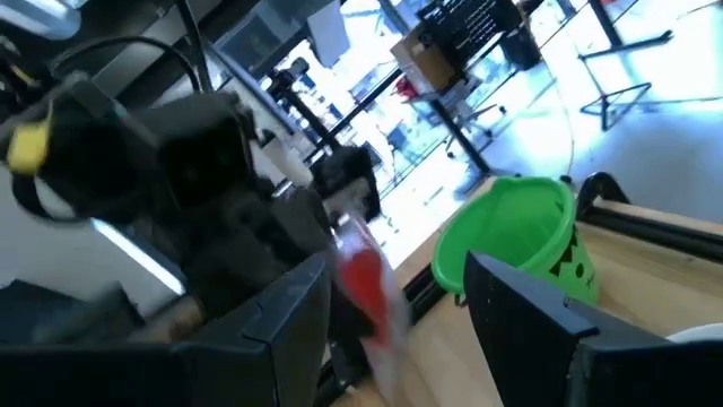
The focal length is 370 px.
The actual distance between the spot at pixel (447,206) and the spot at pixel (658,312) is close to 96.7 inches.
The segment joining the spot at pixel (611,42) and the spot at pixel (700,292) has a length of 126.6 inches.
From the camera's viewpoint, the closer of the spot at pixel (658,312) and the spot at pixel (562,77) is the spot at pixel (658,312).
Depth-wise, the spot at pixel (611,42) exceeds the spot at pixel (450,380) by 92.2 inches.
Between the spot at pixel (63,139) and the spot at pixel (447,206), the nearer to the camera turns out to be the spot at pixel (63,139).
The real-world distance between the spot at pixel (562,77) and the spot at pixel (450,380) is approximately 128.9 inches.
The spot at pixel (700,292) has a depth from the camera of 13.4 inches.
